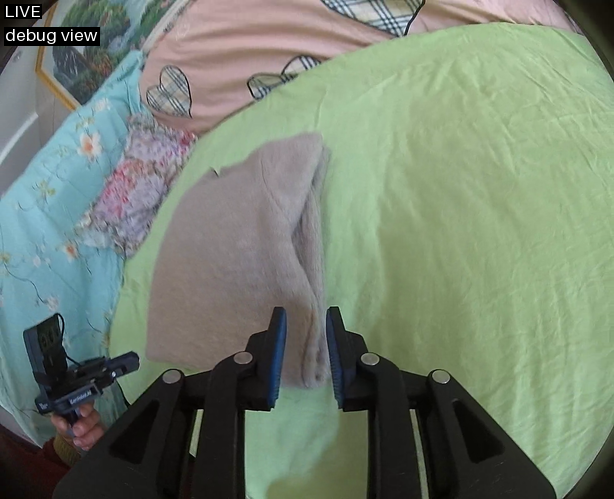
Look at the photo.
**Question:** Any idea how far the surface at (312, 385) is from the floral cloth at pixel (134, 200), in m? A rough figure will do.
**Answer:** 0.68 metres.

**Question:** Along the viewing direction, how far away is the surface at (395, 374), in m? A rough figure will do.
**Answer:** 0.07 metres.

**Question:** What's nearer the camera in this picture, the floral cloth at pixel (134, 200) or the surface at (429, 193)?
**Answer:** The surface at (429, 193).

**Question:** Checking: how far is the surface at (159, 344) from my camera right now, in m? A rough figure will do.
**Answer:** 0.18 metres.

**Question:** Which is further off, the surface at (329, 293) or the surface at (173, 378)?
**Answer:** The surface at (329, 293).

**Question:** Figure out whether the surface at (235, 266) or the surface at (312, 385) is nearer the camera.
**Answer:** The surface at (312, 385).

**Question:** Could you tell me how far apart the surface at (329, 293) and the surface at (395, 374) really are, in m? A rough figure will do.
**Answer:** 0.13 metres.

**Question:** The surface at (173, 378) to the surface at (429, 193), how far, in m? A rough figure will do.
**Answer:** 0.22 metres.

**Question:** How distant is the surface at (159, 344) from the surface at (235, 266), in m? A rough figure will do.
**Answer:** 0.11 metres.

